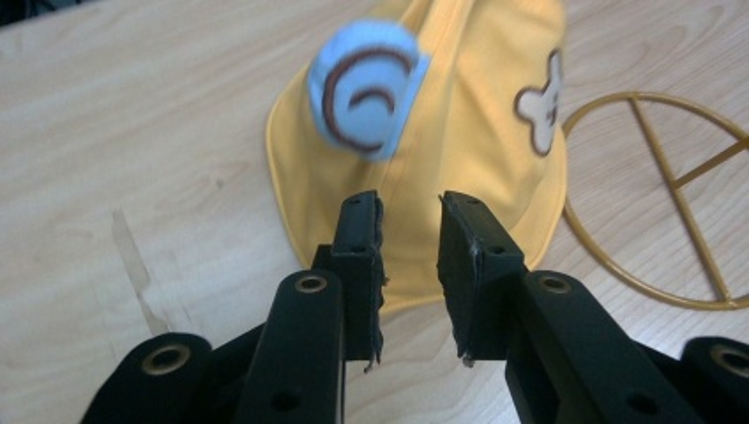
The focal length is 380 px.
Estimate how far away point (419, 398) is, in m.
0.200
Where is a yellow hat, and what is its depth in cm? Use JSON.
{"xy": [414, 115], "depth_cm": 13.6}
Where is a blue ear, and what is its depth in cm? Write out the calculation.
Position in the image: (368, 71)
Edges: (313, 65), (412, 103)
Apparent size = sqrt((412 - 313)^2 + (103 - 65)^2) = 106 px
Real size ≈ 3.6 cm
Distance = focal length * real size / apparent size = 380 * 3.6 / 106 = 12.9 cm
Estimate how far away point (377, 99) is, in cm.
12.5
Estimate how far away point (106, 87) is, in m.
0.271
